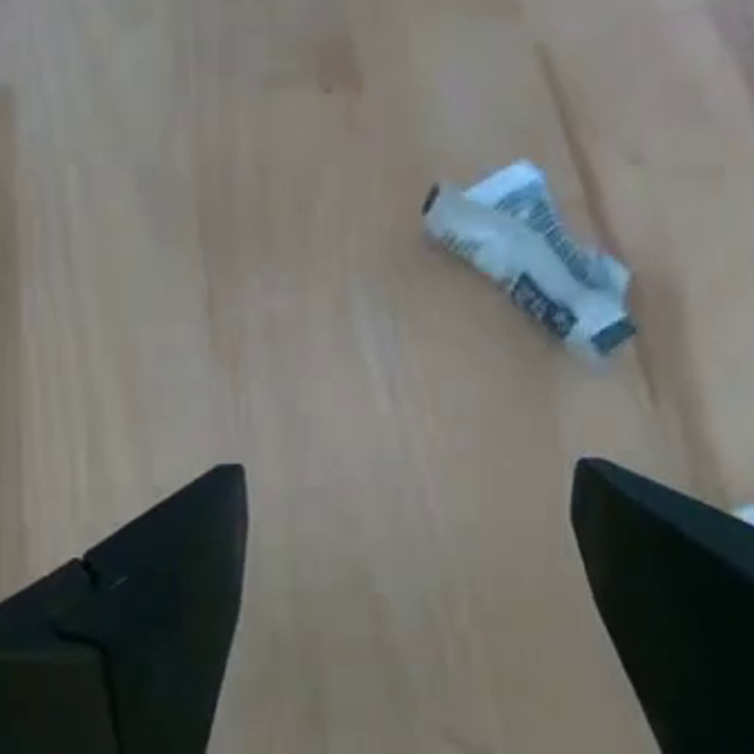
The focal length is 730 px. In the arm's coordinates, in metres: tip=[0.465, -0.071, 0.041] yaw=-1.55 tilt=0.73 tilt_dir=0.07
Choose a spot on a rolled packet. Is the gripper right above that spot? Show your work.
Rolled packet: at (529, 262)
Going straight down, the gripper lands at: (398, 529)
Error right in the image ≈ 0.031 m
Error up in the image ≈ 0.057 m
Image right, in the arm's axes = (cos(yaw), sin(yaw)) = (cos(-1.55), sin(-1.55)) = (0.021, -1.000)
Image up, in the arm's axes = (-sin(yaw), cos(yaw)) = (1.000, 0.021)
Move = error right * image right + error up * image up = 0.031 * (0.021, -1.000) + 0.057 * (1.000, 0.021) = (0.058, -0.030) m
Goal = tip + move = (0.465, -0.071) + (0.058, -0.030) = (0.523, -0.101) m
Length of the move = sqrt(0.058^2 + (-0.030)^2) = 0.065 m
Lined up (within 0.02 m)? 0.065 >= 0.02, so no
